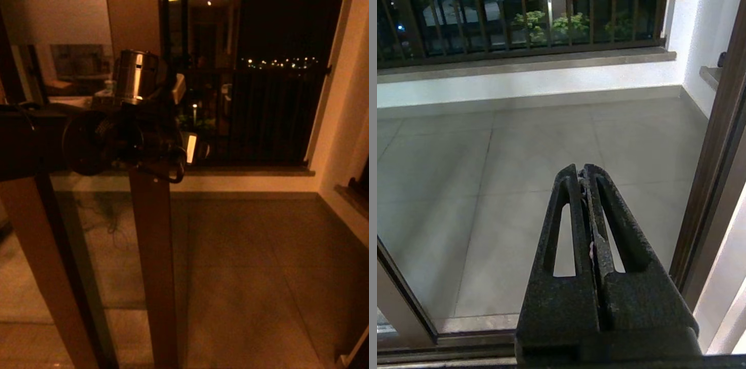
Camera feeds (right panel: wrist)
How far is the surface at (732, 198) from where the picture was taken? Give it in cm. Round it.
47 cm

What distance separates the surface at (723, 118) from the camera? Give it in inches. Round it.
18 in

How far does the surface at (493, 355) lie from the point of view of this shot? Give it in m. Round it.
0.97 m

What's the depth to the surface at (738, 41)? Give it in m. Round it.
0.40 m

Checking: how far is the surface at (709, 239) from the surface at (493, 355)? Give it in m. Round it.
0.74 m

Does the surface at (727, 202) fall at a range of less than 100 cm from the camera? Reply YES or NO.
YES

